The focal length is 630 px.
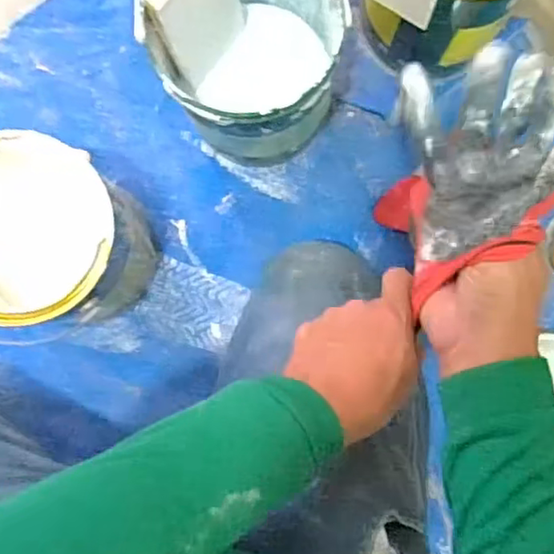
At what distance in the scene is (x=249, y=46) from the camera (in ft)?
2.71

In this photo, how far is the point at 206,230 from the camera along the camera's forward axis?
75.3cm

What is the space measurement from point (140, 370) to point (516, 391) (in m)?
0.49

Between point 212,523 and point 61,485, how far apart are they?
78 millimetres

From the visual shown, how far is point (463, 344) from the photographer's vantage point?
392 millimetres

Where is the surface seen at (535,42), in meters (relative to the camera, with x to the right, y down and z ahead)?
(0.306, -0.278, 0.741)

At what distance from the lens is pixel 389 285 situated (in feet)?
1.48

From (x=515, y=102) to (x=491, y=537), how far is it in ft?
0.91

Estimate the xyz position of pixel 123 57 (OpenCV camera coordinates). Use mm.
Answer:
(-176, -254, 751)

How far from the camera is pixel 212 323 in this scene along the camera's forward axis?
0.75 metres

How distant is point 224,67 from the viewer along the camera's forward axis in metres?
0.83

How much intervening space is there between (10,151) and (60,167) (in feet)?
0.17

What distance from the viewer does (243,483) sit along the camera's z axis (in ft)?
1.06

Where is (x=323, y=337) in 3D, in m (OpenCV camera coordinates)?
(0.032, 0.041, 0.430)

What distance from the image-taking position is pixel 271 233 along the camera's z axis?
75.1 cm

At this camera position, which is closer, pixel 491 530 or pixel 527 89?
pixel 491 530

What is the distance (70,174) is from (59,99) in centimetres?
25.8

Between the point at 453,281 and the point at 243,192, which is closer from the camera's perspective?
the point at 453,281

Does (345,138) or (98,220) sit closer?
(98,220)

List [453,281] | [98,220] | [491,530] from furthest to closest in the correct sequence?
1. [98,220]
2. [453,281]
3. [491,530]

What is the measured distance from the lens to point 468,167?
418 millimetres

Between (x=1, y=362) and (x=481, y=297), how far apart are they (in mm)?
582

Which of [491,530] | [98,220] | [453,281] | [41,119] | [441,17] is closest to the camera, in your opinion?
[491,530]
